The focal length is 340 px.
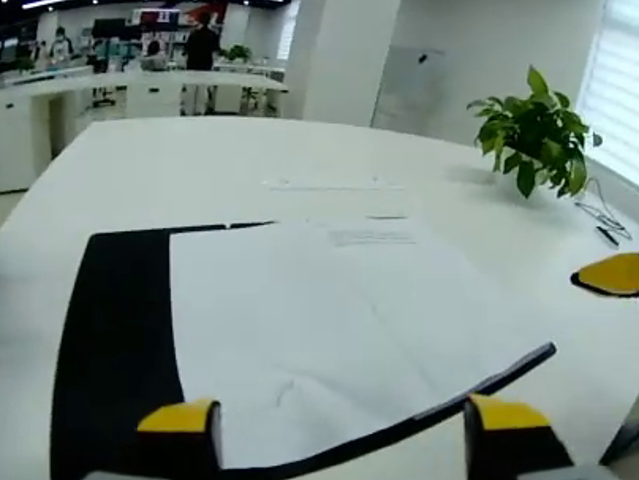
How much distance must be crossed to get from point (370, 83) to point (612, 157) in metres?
2.205

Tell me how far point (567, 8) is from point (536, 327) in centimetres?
297.3

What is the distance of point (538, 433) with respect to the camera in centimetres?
6.7

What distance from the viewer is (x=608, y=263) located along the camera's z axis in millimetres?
161

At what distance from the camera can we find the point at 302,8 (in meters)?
2.625

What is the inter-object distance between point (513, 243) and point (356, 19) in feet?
8.867

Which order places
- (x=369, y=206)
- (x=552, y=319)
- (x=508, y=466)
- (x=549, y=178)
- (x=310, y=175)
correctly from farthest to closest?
(x=549, y=178) > (x=310, y=175) > (x=369, y=206) > (x=552, y=319) > (x=508, y=466)

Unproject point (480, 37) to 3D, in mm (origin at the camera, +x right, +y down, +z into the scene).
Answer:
(1498, -1976, 2500)

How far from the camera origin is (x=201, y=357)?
9.44 inches

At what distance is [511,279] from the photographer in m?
0.425

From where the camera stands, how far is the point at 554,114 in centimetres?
72.1

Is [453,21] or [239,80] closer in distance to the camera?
[239,80]

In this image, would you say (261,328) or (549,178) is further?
(549,178)

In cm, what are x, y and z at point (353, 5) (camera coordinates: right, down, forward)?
(25.2, -202.5, 234.9)

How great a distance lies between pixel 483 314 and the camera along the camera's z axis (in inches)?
12.88

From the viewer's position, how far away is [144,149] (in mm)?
644

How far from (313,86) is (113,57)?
406.2 cm

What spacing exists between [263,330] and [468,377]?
0.183 metres

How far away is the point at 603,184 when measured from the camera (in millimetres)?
1701

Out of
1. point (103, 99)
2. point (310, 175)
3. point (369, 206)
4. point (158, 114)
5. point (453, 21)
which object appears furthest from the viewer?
point (103, 99)

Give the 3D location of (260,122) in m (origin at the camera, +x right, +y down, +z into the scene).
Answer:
(-0.191, -0.370, 1.000)

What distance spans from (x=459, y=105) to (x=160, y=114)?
262.8 cm
